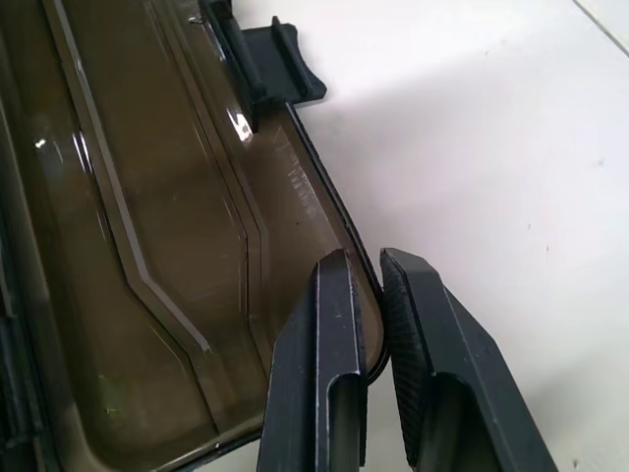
How far back from the surface at <263, 159> is the surface at <390, 114> along the optical axis?
A) 0.029 meters
B) 0.017 meters
Answer: A) 0.029 meters
How distant is the surface at <263, 159> from the surface at <183, 66>?
A) 0.046 meters
B) 0.008 meters
C) 0.025 meters
D) 0.014 meters
Answer: A) 0.046 meters
Say the depth of the surface at <369, 251>.
A) 0.070 meters
B) 0.041 meters
C) 0.119 meters
Answer: C) 0.119 meters
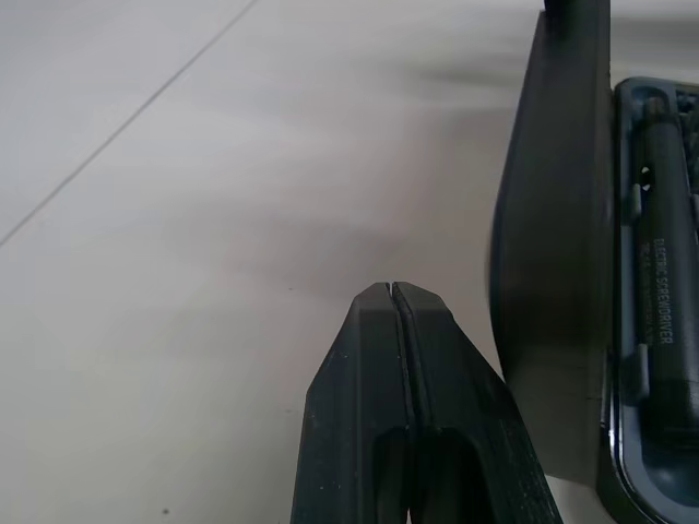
How far back from the surface at <384, 346> is the surface at <371, 188> along the optical axis?
A) 0.114 meters
B) 0.489 meters
C) 0.055 meters
D) 0.237 meters
Answer: A) 0.114 meters
How distant is the surface at <22, 217> from the surface at <384, 346>?
A) 0.837 meters
B) 1.696 meters
C) 0.204 meters
D) 0.413 meters
Answer: C) 0.204 meters
Say the depth of the surface at <268, 15>.
A) 0.301 meters
B) 0.442 meters
Answer: A) 0.301 meters
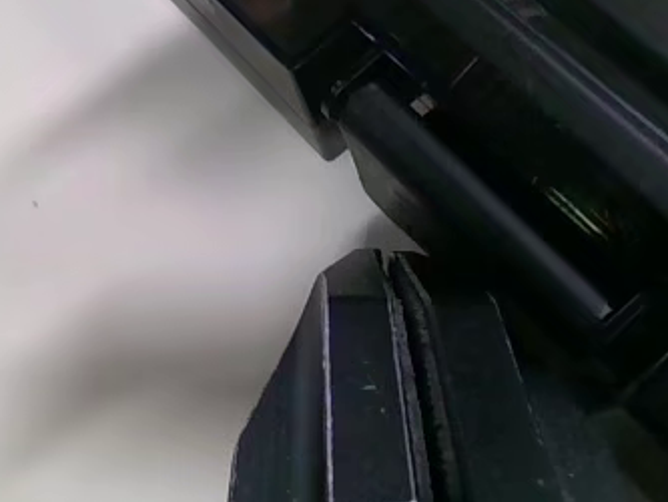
How distant is the surface at <167, 119> from the surface at <364, 225>?
A) 0.014 meters
B) 0.039 meters
C) 0.023 meters
D) 0.009 meters
Answer: B) 0.039 meters
Say the depth of the surface at <364, 225>.
A) 0.060 meters
B) 0.036 meters
C) 0.101 meters
D) 0.169 meters
Answer: C) 0.101 meters
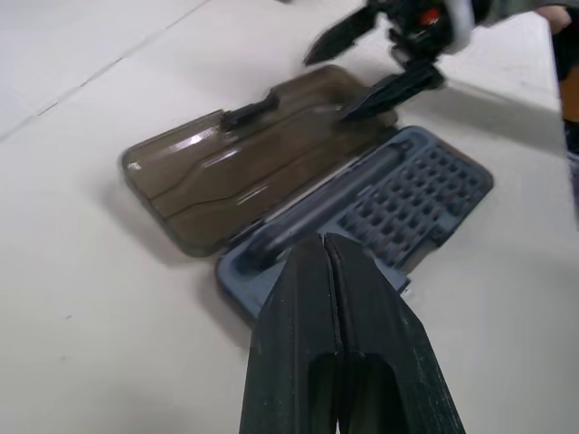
How distant is the surface at <314, 136> from the surface at <400, 76>?
A) 0.174 meters
B) 0.080 meters
C) 0.825 meters
D) 0.379 meters
Answer: B) 0.080 meters
Say the depth of the surface at <200, 315>.
A) 0.131 meters
B) 0.185 meters
Answer: B) 0.185 meters
